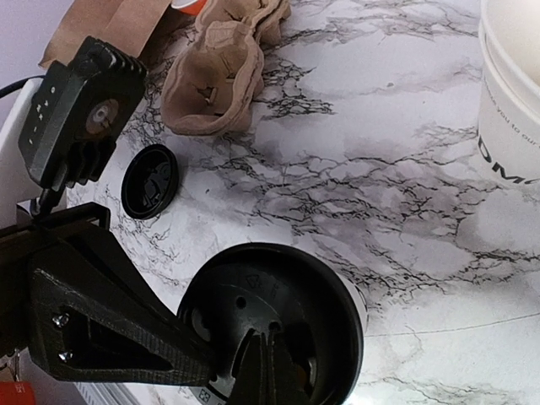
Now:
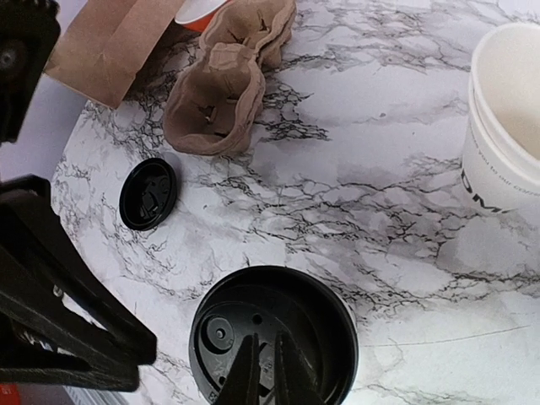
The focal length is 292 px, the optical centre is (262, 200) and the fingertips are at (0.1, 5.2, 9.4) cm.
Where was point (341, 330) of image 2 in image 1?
[343, 319]
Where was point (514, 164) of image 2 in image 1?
[537, 116]
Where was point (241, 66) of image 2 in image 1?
[238, 42]
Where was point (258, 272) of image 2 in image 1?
[250, 250]
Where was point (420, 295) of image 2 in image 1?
[439, 278]
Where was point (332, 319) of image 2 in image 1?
[334, 306]
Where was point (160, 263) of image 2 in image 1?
[164, 252]
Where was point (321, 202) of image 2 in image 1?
[328, 180]
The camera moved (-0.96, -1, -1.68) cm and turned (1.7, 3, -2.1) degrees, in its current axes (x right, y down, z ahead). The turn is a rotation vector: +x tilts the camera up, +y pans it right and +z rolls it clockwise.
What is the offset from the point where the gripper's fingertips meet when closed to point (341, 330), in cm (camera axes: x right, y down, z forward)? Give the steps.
In image 1: (343, 319)
Lens distortion: too large to triangulate
Depth ≈ 11.2 cm
Right of the camera ≈ 3.3 cm
Down from the camera ≈ 5.5 cm
From the fingertips = (right, down, depth) − fingertips = (3.3, 5.5, 11.2) − (0.1, 5.2, 9.4) = (3.2, 0.3, 1.8) cm
Between the fingers? maybe
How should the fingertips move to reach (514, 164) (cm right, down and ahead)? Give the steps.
In image 1: (537, 116)
Lens distortion: too large to triangulate
Depth ≈ 9.5 cm
Right of the camera ≈ 11.2 cm
Down from the camera ≈ -1.6 cm
From the fingertips = (right, down, depth) − fingertips = (11.2, -1.6, 9.5) − (0.1, 5.2, 9.4) = (11.1, -6.8, 0.1) cm
Between the fingers? no
